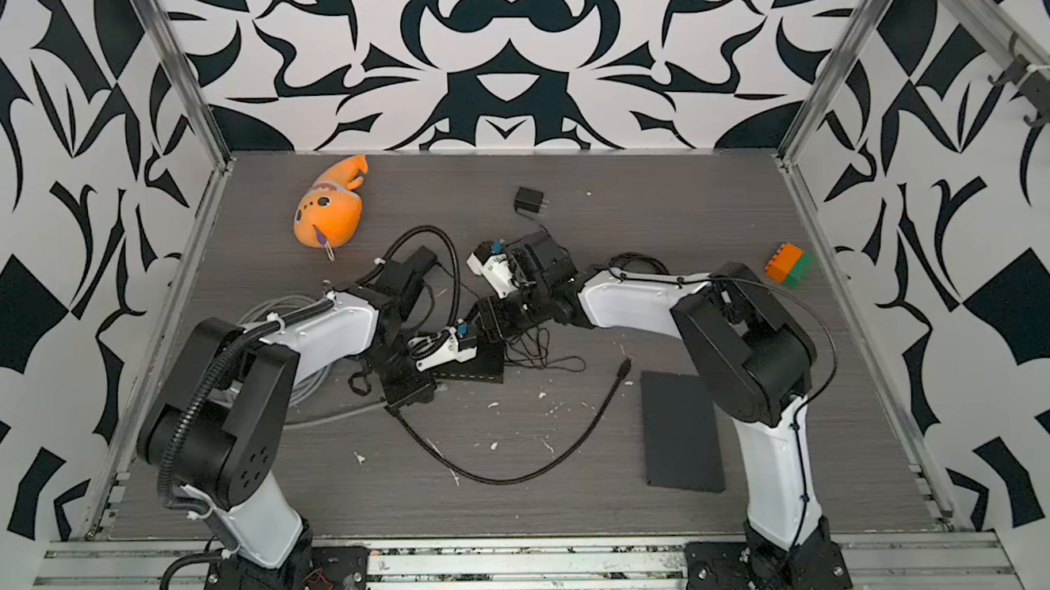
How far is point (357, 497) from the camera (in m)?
0.84
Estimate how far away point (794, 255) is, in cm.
105.7
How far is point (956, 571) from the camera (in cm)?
77.5
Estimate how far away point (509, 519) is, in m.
0.80
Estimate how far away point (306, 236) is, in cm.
103.9
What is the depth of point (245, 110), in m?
1.20
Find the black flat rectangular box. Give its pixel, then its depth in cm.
(681, 445), 85.8 cm
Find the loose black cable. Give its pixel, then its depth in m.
(521, 481), 0.834 m
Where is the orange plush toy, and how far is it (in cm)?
(330, 215), 103.3 cm
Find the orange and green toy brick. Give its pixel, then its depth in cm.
(790, 264), 104.2 cm
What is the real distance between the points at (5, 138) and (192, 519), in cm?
52.3
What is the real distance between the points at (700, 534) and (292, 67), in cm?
100.9
